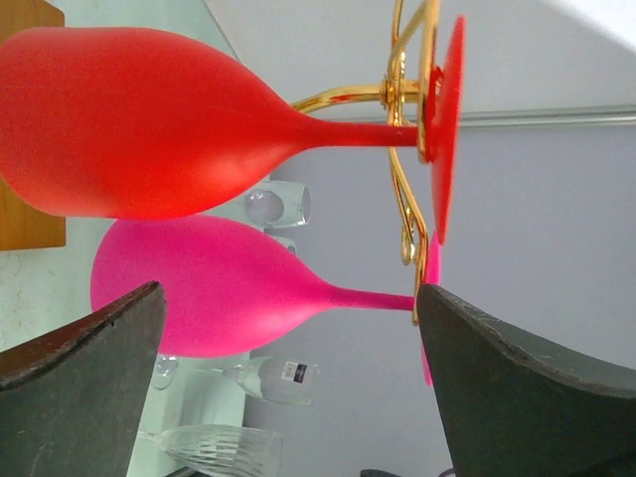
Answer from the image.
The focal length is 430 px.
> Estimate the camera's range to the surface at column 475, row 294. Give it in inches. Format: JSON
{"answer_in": 35.6}
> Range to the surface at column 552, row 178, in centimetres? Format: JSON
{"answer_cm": 92.7}
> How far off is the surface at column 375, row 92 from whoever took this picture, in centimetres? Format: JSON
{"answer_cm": 24.0}
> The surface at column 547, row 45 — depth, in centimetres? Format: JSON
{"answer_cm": 74.9}
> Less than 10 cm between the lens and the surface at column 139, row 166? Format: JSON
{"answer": false}
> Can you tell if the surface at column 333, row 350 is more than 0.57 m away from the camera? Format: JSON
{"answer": true}
